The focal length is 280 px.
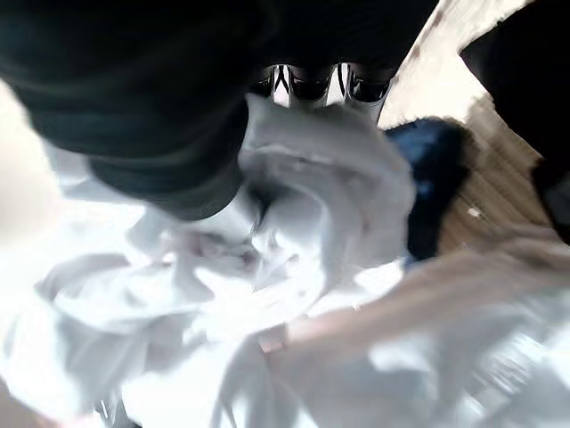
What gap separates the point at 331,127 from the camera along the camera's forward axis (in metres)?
0.09

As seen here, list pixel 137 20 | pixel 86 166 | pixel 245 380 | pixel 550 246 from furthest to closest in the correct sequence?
pixel 550 246 > pixel 245 380 > pixel 86 166 > pixel 137 20

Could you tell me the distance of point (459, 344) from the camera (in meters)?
0.18

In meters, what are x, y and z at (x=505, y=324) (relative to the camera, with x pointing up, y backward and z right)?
(-0.059, -0.173, 0.144)

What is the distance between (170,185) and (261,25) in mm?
42

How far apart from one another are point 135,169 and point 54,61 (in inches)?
1.11

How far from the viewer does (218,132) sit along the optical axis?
0.07 metres

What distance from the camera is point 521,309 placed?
6.83 inches

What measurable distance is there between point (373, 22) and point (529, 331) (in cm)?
21.1

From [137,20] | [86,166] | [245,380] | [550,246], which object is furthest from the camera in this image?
[550,246]

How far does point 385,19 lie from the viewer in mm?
69

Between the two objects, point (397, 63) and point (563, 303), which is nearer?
point (397, 63)

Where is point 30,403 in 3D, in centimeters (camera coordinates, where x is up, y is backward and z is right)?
(-8.8, -14.0, -12.1)

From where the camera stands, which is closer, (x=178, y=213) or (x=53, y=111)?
(x=53, y=111)

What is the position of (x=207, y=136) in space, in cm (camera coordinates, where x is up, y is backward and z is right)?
(2.1, -6.5, -1.5)

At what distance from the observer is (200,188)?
3.01 inches

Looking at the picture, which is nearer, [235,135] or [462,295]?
[235,135]

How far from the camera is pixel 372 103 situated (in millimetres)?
105

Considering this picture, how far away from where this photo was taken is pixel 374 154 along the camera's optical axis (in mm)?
101

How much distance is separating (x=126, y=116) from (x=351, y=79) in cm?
8.9

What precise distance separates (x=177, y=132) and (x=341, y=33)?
0.160 feet

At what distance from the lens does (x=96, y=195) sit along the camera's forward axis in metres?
0.09
